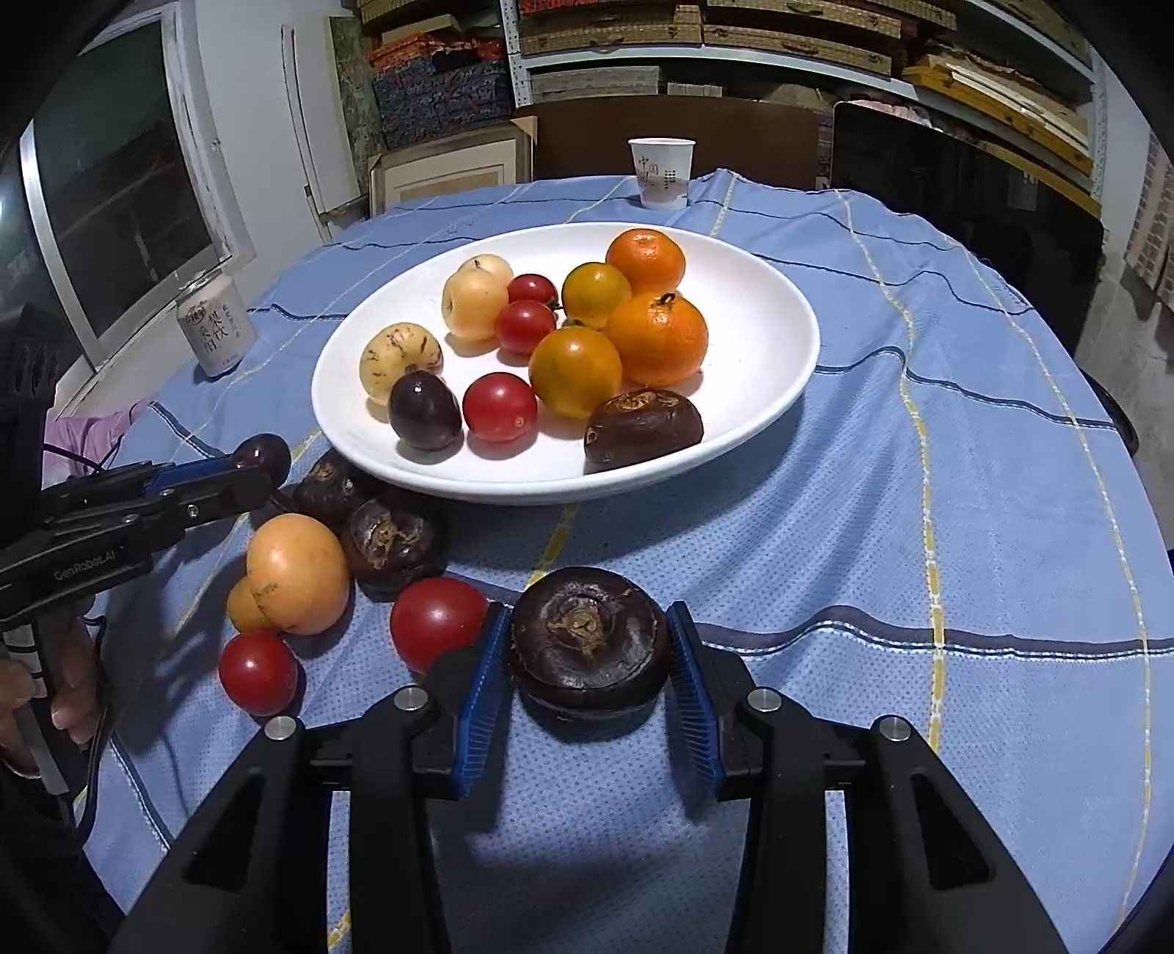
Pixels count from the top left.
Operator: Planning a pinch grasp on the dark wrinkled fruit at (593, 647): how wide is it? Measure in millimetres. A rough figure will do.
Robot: About 39 millimeters.
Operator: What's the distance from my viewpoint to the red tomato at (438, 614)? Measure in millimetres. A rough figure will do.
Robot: Approximately 119 millimeters.
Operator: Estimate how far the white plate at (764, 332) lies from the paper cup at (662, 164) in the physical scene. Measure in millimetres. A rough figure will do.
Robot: Roughly 324 millimeters.
